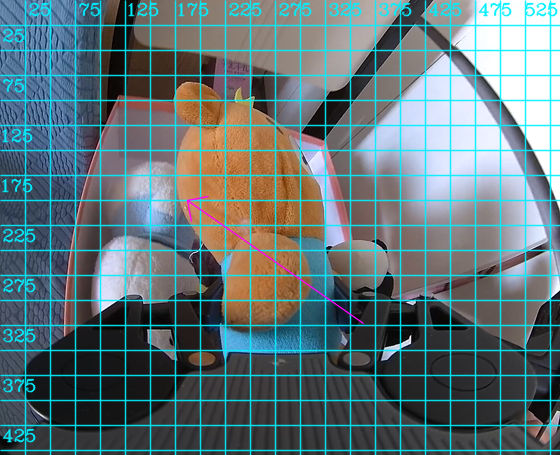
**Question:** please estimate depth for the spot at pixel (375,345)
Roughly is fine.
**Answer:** about 7 cm

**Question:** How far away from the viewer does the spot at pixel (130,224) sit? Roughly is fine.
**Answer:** about 21 cm

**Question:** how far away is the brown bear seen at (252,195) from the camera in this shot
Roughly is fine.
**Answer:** about 12 cm

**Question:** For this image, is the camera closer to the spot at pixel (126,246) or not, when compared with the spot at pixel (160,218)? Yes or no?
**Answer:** yes

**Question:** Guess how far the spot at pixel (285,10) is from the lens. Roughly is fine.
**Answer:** about 23 cm

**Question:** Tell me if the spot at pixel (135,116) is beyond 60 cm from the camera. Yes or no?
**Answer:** no

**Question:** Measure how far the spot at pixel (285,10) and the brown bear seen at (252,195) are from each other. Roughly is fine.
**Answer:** about 26 cm

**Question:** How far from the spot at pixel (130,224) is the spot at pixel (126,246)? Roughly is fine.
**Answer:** about 3 cm

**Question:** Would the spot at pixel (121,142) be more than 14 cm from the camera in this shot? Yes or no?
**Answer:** yes

